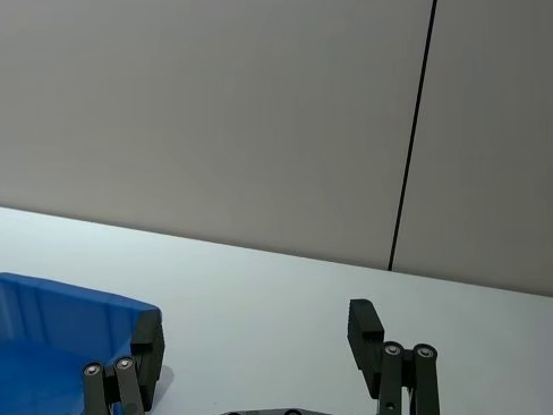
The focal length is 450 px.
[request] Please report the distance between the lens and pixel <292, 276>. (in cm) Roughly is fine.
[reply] Around 57 cm
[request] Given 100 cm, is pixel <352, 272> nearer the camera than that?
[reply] Yes
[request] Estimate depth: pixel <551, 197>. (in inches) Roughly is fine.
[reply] Around 20 in
